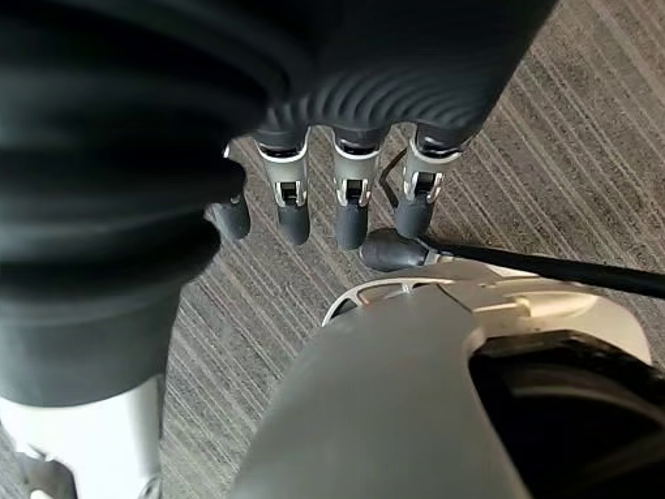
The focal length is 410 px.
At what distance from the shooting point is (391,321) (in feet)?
0.569

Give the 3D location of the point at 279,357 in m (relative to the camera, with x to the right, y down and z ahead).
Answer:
(-0.090, 0.184, 0.674)

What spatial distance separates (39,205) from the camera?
0.200 ft

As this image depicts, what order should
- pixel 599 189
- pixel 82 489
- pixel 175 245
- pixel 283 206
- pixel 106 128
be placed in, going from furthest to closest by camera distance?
pixel 599 189 → pixel 283 206 → pixel 82 489 → pixel 175 245 → pixel 106 128

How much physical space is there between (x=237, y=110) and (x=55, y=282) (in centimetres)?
4.5

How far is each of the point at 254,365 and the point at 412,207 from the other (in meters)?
0.556

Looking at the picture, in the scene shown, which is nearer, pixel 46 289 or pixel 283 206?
pixel 46 289

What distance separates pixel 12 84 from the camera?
5.5 cm

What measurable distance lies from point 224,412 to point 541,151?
671mm

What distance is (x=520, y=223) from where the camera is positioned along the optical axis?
2.173ft

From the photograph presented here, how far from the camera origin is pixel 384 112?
0.098 meters

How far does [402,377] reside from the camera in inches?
5.03

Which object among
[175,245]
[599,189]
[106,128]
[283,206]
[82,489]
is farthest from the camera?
[599,189]

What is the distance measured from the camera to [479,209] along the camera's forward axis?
2.201ft

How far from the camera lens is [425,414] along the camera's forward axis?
107mm

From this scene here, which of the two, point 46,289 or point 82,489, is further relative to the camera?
point 82,489

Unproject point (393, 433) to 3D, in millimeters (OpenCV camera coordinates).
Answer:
(16, 48, 103)

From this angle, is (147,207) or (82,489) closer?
(147,207)

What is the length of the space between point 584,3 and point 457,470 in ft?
2.395

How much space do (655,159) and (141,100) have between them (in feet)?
2.480

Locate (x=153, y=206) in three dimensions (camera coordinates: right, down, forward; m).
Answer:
(-0.031, -0.007, 0.071)

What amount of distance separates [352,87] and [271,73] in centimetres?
1.7

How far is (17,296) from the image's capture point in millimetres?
69
